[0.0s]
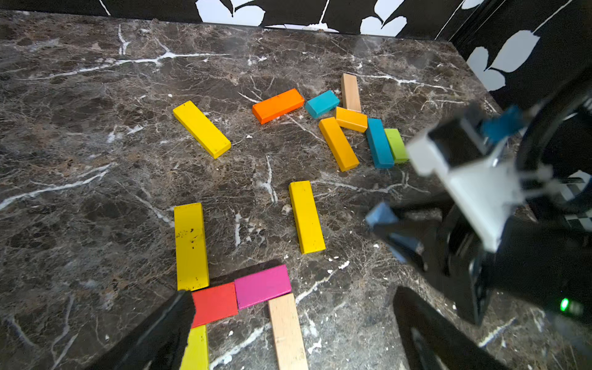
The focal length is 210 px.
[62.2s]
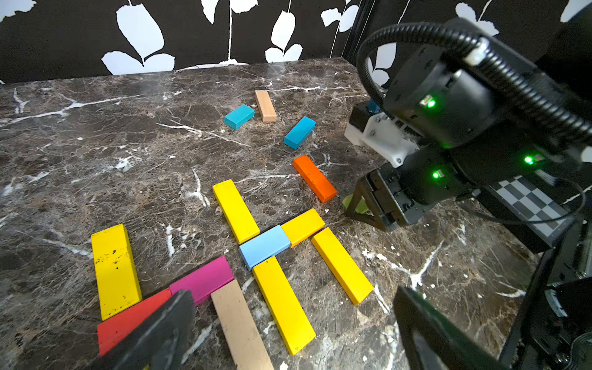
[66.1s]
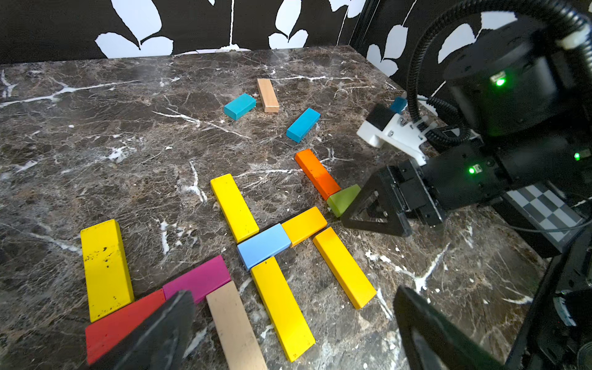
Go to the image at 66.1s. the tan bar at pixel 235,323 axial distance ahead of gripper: 6 cm.
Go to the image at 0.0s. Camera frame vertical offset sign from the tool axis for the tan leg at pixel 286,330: Down.
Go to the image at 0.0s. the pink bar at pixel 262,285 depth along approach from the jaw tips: 9 cm.
